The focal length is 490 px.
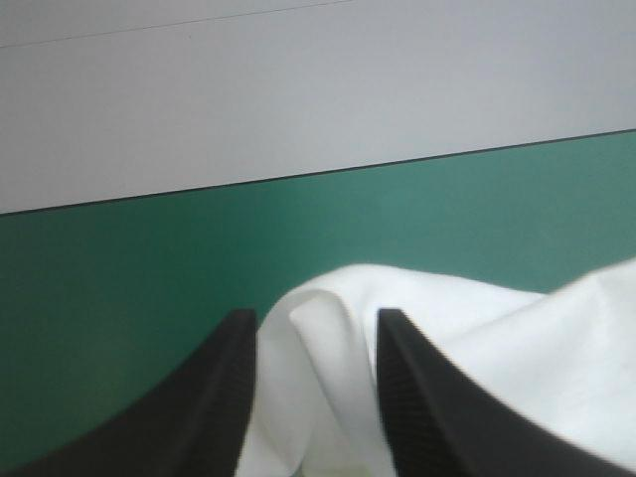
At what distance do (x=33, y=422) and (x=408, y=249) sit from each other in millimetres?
192

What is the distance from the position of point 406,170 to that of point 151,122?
0.548 ft

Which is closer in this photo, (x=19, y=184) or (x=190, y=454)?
(x=190, y=454)

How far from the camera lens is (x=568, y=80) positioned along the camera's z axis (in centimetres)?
31.9

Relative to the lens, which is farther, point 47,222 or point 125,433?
point 47,222

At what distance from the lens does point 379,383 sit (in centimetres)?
11.5

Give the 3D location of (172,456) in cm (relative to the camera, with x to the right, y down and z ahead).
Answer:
(-1.8, 3.0, 6.2)

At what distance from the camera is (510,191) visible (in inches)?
10.73

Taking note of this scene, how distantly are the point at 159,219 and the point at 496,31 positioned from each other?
10.47 inches

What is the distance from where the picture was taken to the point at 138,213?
0.287m

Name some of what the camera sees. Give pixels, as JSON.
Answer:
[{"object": "T-shirt", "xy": [477, 358]}]

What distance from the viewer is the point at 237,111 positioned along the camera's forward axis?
1.055 feet

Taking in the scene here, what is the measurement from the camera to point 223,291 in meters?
0.252

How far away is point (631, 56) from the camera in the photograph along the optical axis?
328mm

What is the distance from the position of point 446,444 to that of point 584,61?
336 millimetres

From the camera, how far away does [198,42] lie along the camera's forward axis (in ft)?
1.209

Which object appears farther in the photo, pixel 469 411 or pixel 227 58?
pixel 227 58

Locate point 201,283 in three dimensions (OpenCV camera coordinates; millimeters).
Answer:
(-59, 36, 257)
